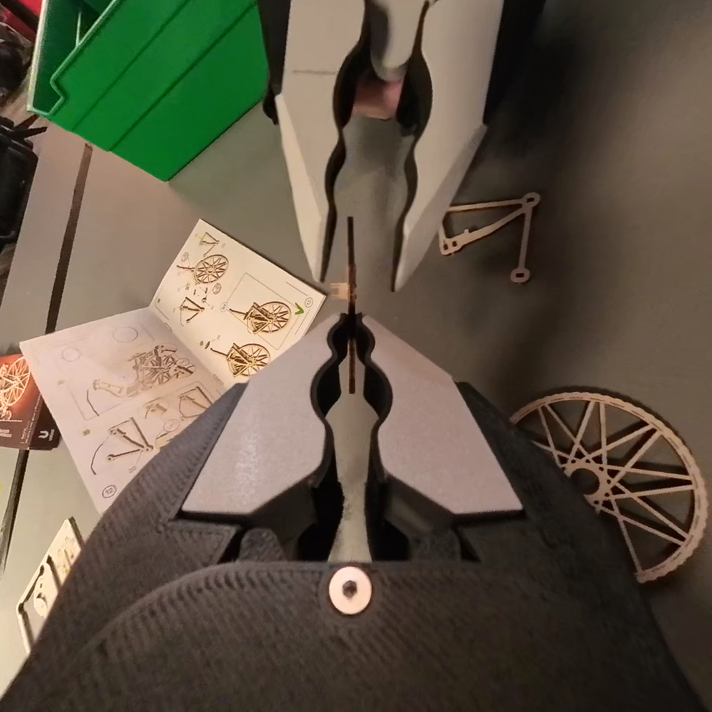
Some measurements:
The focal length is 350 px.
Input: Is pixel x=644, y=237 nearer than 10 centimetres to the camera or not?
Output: no
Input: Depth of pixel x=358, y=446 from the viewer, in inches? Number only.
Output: 7
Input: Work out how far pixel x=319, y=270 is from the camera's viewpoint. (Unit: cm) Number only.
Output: 14
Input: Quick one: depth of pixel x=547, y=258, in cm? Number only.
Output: 16
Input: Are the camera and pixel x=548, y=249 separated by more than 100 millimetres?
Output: yes
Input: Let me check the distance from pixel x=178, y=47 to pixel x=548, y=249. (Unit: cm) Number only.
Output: 28
